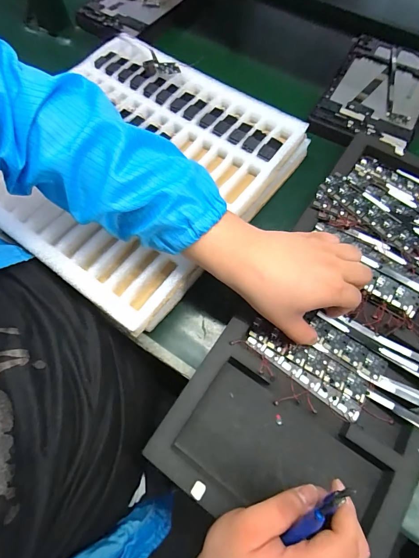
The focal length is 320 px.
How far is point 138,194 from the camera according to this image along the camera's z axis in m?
0.268

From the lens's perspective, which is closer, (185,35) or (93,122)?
(93,122)

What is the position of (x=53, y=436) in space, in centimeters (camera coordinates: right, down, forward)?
(-12.5, 12.6, 27.0)

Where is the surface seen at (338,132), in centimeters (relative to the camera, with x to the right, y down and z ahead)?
(19.6, -22.3, 47.5)

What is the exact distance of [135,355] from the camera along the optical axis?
0.434 metres

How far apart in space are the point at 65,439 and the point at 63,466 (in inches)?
0.82

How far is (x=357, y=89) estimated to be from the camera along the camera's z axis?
1.682 feet

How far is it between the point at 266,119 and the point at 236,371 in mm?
328

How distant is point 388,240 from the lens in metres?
0.375

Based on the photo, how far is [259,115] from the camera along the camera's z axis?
43.1 cm

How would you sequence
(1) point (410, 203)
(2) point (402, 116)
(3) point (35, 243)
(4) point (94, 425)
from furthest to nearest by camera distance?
1. (2) point (402, 116)
2. (1) point (410, 203)
3. (3) point (35, 243)
4. (4) point (94, 425)

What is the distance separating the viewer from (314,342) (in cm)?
34.6

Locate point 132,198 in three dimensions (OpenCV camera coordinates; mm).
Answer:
(-63, -67, 266)

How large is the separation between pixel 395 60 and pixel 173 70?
400 millimetres

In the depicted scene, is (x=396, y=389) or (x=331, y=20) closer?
(x=396, y=389)

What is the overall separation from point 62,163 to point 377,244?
34.2 cm

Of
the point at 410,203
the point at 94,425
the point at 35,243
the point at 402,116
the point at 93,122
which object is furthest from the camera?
the point at 402,116

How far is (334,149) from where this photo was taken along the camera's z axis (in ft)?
1.540

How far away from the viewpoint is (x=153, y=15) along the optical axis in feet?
2.053

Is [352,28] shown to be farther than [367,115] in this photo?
Yes

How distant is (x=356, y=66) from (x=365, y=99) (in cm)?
9.6

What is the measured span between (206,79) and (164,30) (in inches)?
10.51

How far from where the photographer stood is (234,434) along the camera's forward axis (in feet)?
1.094
